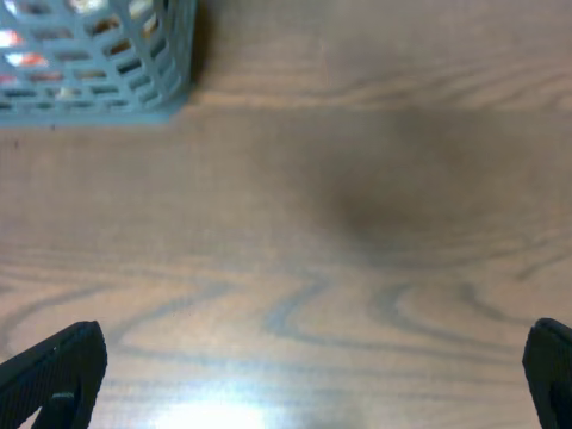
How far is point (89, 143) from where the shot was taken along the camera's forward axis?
40.9cm

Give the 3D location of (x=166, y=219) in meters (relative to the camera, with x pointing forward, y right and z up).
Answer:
(0.376, -0.112, -0.005)

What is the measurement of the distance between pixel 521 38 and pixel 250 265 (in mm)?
390

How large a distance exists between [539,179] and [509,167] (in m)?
0.03

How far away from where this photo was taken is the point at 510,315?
0.32 m

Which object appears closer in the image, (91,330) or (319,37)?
(91,330)

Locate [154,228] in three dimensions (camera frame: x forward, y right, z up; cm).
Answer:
(37.4, -12.2, -1.3)

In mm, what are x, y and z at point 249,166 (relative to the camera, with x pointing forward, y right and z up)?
(387, -35, 48)

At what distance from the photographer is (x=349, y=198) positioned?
0.37 metres

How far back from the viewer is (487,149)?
1.225ft

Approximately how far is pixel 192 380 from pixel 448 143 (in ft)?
1.06

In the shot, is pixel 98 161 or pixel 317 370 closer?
pixel 317 370

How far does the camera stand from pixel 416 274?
1.117ft

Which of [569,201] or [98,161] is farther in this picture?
[98,161]

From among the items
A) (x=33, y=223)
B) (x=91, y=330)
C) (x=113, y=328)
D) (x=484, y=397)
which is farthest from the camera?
(x=33, y=223)

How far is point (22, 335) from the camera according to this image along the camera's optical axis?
1.155 feet

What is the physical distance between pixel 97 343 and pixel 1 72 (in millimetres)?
303

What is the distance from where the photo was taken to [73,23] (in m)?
0.26

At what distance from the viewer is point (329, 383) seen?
1.045ft

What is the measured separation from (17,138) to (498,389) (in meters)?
0.51

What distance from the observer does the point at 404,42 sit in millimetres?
423

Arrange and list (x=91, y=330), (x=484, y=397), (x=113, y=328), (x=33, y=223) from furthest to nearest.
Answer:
1. (x=33, y=223)
2. (x=113, y=328)
3. (x=484, y=397)
4. (x=91, y=330)

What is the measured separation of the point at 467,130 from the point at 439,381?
244 millimetres
